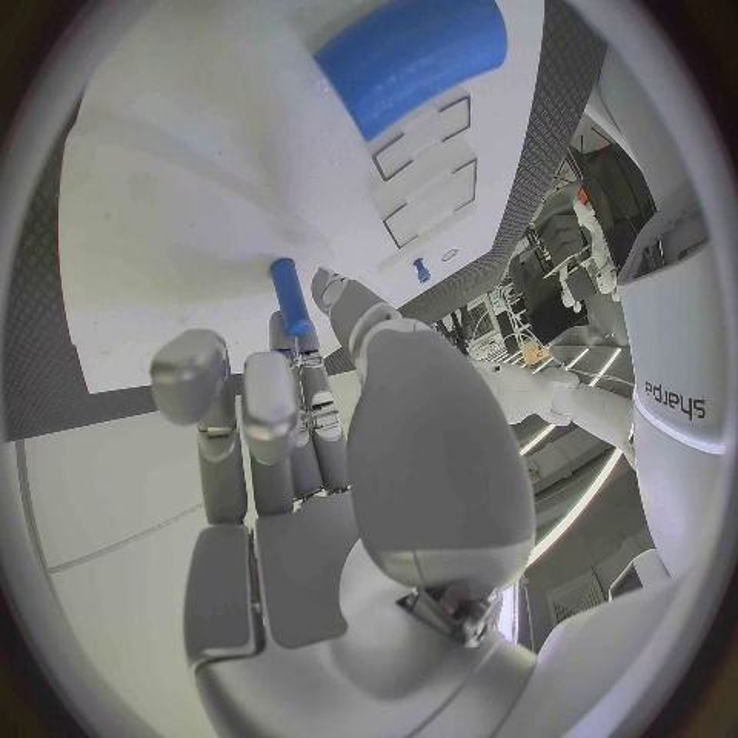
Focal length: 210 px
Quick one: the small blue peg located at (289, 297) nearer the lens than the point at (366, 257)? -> yes
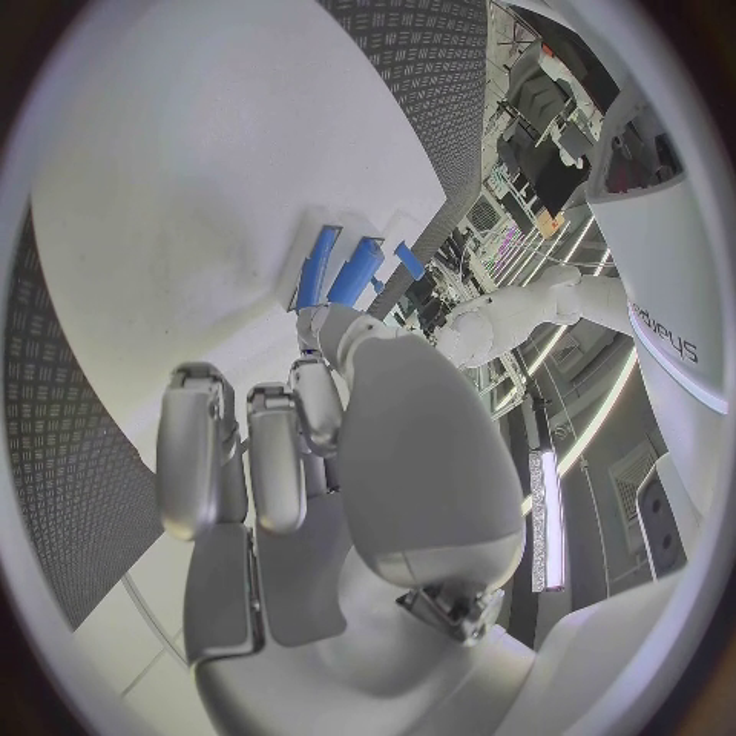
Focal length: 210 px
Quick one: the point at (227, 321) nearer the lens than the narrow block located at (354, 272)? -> yes
